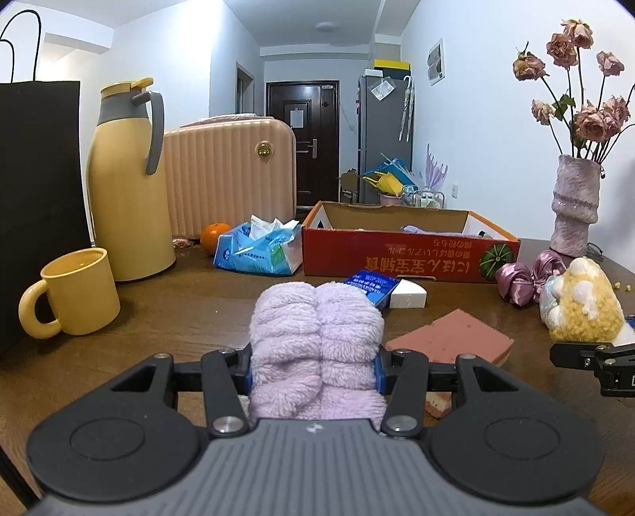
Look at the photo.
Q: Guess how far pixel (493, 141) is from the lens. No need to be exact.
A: That's 122 cm.
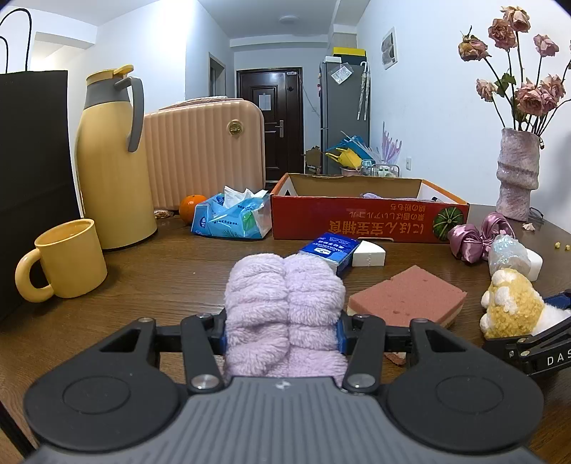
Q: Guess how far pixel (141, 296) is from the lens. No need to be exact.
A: That's 27 cm.
